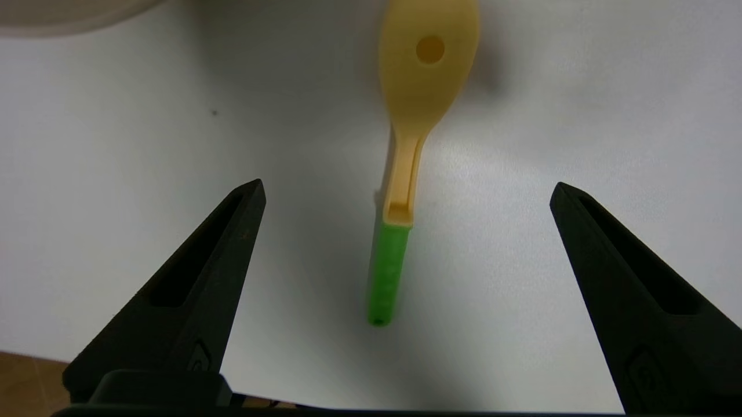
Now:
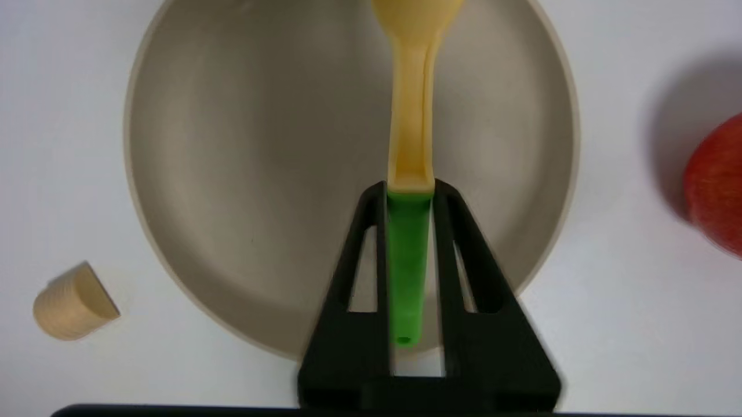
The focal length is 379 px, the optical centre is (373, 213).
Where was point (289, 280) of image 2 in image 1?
out of view
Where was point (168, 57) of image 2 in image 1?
out of view
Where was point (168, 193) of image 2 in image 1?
out of view
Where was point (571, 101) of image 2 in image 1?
out of view
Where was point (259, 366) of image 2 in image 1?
[19, 92]
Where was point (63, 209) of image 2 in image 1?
out of view
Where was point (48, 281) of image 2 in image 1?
out of view
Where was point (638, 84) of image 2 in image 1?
out of view
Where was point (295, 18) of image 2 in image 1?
out of view
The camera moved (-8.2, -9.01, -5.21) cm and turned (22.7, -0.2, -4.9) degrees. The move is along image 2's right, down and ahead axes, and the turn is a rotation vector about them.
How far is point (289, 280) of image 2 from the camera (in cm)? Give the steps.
Match in image 1: out of view, so can't triangulate
Depth by eye ~ 21.5 cm
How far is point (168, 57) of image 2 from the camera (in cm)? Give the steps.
Match in image 1: out of view, so can't triangulate
Depth by eye ~ 18.7 cm
